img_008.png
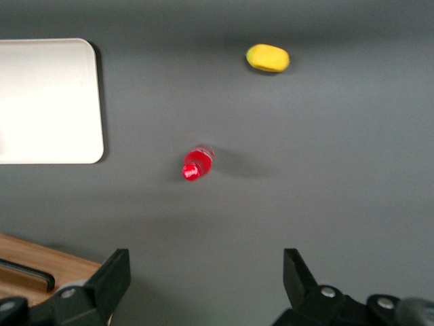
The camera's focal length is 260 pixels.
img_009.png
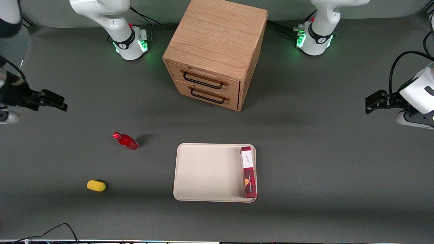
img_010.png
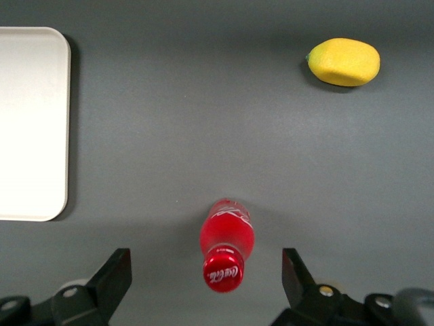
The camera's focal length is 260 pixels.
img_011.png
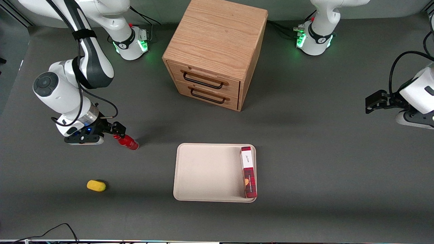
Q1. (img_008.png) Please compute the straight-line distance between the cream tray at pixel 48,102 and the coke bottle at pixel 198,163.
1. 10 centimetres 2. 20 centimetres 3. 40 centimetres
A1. 3. 40 centimetres

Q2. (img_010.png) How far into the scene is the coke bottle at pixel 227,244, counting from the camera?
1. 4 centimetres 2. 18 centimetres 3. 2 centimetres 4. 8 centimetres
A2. 2. 18 centimetres

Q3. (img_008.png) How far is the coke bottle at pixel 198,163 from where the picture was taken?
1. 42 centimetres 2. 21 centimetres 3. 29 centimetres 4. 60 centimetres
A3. 1. 42 centimetres

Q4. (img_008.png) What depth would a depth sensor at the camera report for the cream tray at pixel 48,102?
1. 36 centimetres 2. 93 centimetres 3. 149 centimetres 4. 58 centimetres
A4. 4. 58 centimetres

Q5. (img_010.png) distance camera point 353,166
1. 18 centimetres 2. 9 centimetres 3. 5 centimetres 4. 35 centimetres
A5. 4. 35 centimetres

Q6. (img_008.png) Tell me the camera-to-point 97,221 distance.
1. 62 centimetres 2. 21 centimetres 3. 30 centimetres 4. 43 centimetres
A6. 1. 62 centimetres

